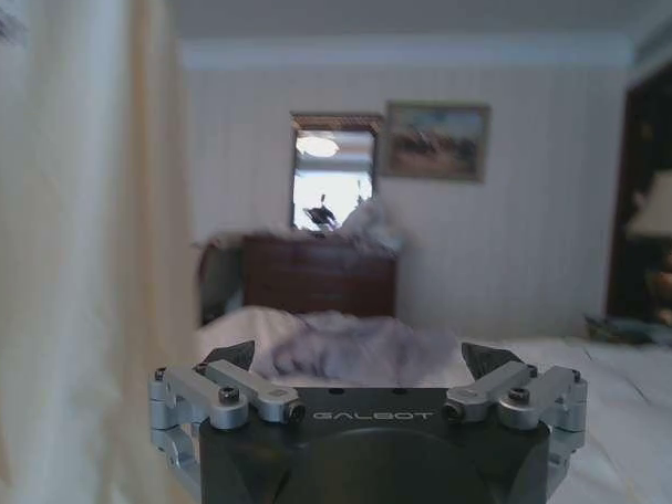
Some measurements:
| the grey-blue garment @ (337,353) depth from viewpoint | 108.1 cm |
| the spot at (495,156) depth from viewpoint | 336.1 cm |
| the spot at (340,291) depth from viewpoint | 314.9 cm |
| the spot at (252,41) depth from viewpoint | 361.5 cm |
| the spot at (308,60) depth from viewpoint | 358.7 cm |
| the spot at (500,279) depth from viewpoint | 341.0 cm |
